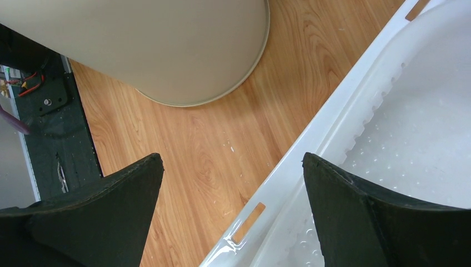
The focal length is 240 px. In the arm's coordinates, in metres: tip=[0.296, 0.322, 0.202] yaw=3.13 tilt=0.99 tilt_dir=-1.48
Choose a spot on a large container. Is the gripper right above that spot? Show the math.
Large container: at (180, 47)
Going straight down, the gripper lands at: (251, 158)
Error right in the image: about -0.046 m
Error up in the image: about 0.095 m
Image right, in the arm's axes = (cos(yaw), sin(yaw)) = (cos(3.13), sin(3.13)) = (-1.000, 0.012)
Image up, in the arm's axes = (-sin(yaw), cos(yaw)) = (-0.012, -1.000)
Move = error right * image right + error up * image up = -0.046 * (-1.000, 0.012) + 0.095 * (-0.012, -1.000) = (0.045, -0.096) m
Target = tip + move = (0.296, 0.322) + (0.045, -0.096) = (0.341, 0.226) m
Length of the move = sqrt(0.045^2 + (-0.096)^2) = 0.106 m
Lined up (within 0.02 m)? 0.106 >= 0.02, so no
